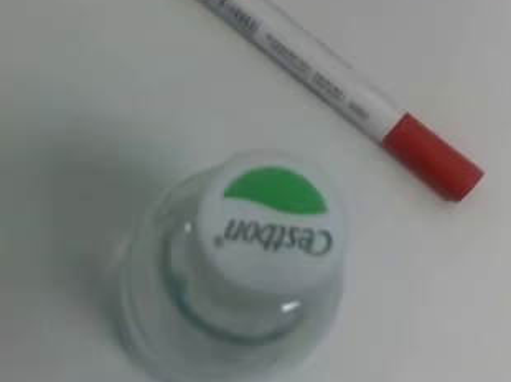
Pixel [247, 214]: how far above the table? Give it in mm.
178 millimetres.
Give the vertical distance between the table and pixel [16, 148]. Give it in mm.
0 millimetres.
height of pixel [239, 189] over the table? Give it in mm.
178 millimetres.
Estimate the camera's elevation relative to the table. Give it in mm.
375 millimetres.
